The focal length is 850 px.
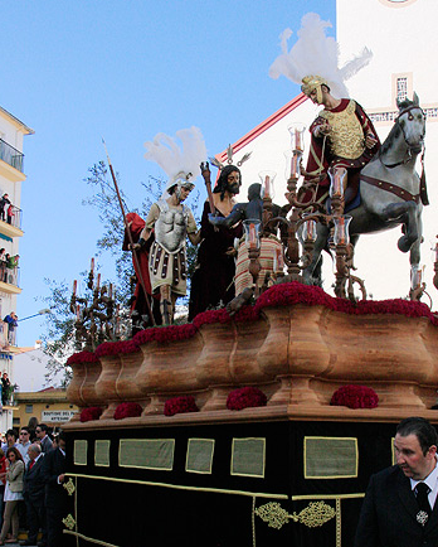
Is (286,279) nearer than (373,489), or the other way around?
(373,489)

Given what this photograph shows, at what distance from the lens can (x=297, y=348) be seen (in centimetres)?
642

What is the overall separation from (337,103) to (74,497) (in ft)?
19.2

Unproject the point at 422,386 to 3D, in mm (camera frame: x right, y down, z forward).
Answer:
(1803, 1000, 7461)

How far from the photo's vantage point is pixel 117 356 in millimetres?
10089

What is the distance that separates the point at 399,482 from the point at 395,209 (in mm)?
4546

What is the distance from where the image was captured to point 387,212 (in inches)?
325

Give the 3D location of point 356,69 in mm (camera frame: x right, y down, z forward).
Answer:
(1463, -2158, 8952)

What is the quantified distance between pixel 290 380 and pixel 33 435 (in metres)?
13.2

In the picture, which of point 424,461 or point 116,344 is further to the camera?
point 116,344

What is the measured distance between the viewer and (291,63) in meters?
8.72

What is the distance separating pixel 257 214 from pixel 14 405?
112ft

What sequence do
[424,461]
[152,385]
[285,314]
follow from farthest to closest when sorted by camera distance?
[152,385]
[285,314]
[424,461]

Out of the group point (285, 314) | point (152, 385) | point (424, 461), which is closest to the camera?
point (424, 461)

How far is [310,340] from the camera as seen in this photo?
21.3ft

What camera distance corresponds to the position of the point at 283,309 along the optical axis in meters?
6.58

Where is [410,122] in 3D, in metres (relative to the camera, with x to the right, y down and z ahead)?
(1.87, -1.46, 8.18)

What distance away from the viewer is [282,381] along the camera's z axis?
6604 mm

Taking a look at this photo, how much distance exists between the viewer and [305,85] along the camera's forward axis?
342 inches

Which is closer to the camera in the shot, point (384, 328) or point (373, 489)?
point (373, 489)

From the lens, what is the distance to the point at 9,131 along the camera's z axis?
44.6m

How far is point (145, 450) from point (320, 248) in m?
2.73

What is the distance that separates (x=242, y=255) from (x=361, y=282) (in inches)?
65.3
